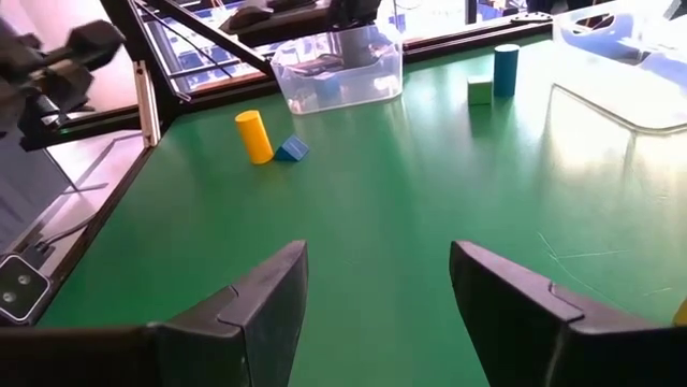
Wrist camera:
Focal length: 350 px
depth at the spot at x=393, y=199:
13.7 in
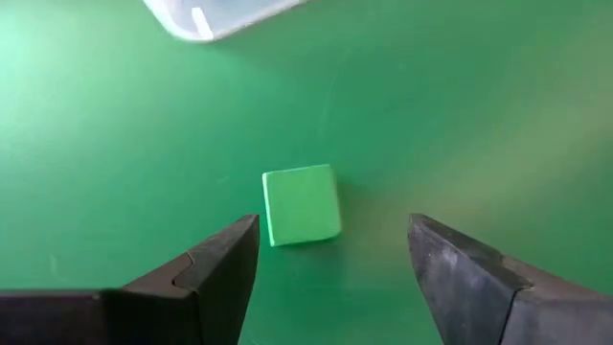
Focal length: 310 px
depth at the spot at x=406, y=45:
6.9 in
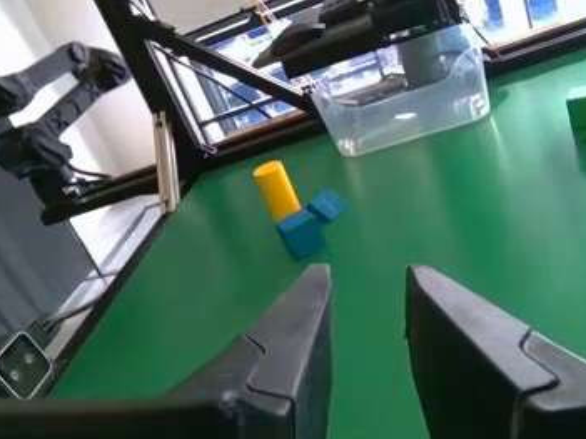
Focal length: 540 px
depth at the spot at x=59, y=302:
111.9 in
